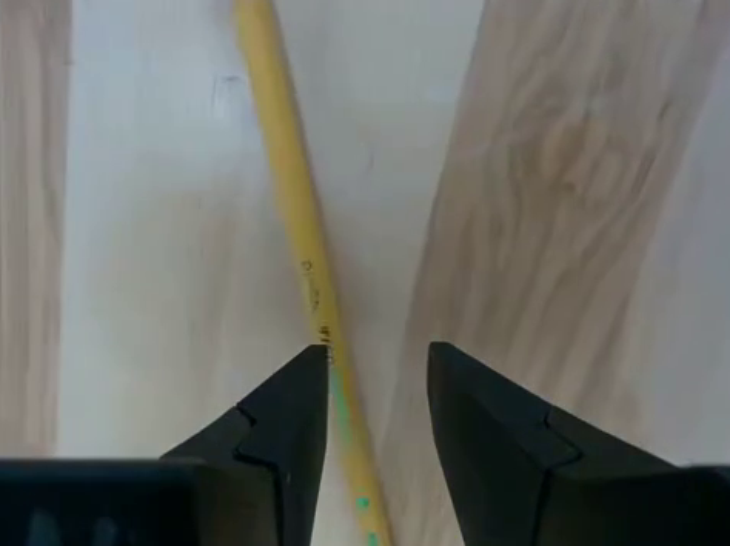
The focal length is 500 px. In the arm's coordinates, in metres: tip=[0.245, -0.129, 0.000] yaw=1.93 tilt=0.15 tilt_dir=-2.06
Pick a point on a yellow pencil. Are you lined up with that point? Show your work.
Yellow pencil: at (261, 43)
Where the gripper would land: (381, 348)
Offset right in the picture ≈ -0.027 m
Offset up in the picture ≈ 0.069 m
Picture right, in the arm's axes = (cos(yaw), sin(yaw)) = (cos(1.93), sin(1.93)) = (-0.352, 0.936)
Picture up, in the arm's axes = (-sin(yaw), cos(yaw)) = (-0.936, -0.352)
Move = offset right × picture right + offset up × picture up = -0.027 × (-0.352, 0.936) + 0.069 × (-0.936, -0.352) = (-0.055, -0.050) m
New position = tip + move = (0.245, -0.129) + (-0.055, -0.050) = (0.190, -0.179) m
Length of the move = √((-0.055)² + (-0.050)²) = 0.074 m
Lined up (within 0.02 m)? 0.074 ≥ 0.02, so no
